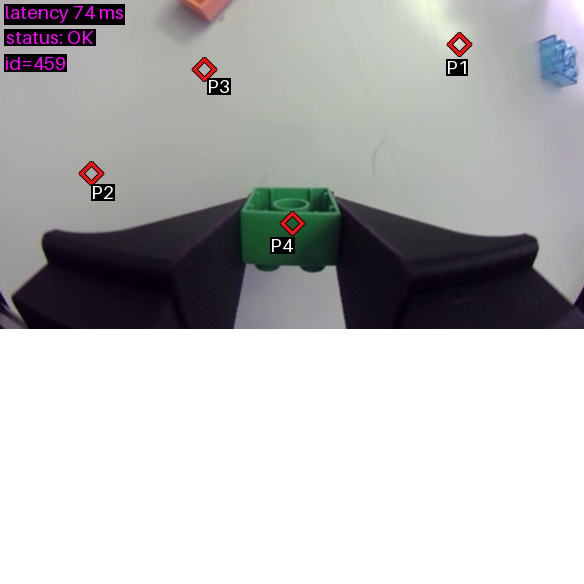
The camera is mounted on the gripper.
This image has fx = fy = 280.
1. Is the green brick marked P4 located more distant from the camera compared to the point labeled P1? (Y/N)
N
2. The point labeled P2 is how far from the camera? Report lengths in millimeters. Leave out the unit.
155
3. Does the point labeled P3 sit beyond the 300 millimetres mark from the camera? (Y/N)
N
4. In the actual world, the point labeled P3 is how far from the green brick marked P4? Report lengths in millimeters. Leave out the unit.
106
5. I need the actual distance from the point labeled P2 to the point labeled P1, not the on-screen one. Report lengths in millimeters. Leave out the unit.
255
